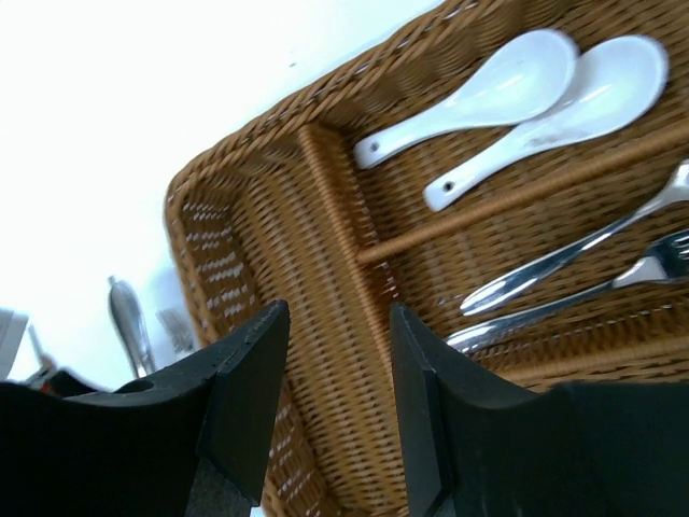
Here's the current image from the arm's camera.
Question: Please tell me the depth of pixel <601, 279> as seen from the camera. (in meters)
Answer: 0.243m

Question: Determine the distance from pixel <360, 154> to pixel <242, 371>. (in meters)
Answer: 0.215m

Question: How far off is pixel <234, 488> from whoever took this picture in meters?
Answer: 0.085m

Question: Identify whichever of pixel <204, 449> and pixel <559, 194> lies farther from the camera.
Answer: pixel <559, 194>

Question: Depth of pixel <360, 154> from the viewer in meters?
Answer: 0.283m

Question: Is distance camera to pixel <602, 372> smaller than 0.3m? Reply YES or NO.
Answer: YES

